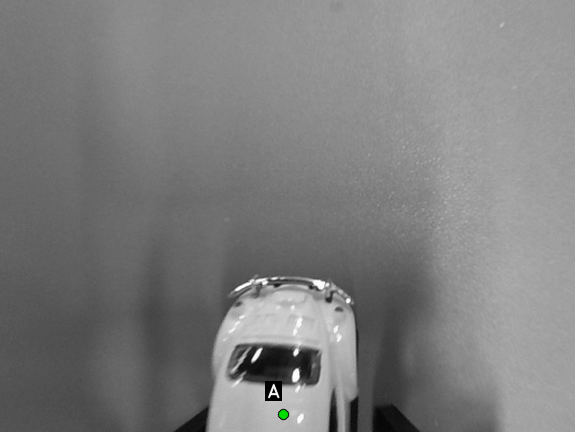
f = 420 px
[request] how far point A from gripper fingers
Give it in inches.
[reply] 2.5
